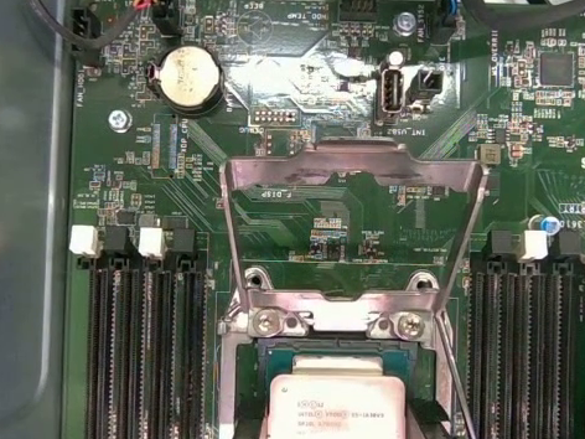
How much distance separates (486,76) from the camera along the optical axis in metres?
0.165

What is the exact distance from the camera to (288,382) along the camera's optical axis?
0.153 metres

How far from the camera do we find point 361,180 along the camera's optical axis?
0.164 meters

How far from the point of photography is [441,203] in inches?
6.42

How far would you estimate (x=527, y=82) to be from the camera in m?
0.164

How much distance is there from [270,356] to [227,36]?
0.353ft

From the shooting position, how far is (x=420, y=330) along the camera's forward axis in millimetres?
157

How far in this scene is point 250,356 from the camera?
6.35 inches

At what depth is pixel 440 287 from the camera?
0.528ft

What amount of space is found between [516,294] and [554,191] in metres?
0.037

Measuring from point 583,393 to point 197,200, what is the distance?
138 mm

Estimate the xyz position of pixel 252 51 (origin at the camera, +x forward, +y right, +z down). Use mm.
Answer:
(168, -13, -57)

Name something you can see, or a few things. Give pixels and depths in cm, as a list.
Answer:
- open socket (336, 354): 15.6 cm

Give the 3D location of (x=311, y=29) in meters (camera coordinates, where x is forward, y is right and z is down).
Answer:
(0.167, 0.007, -0.064)

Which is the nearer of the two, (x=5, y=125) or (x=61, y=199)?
(x=5, y=125)

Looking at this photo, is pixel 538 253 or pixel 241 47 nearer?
pixel 538 253

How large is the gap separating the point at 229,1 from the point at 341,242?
0.090m
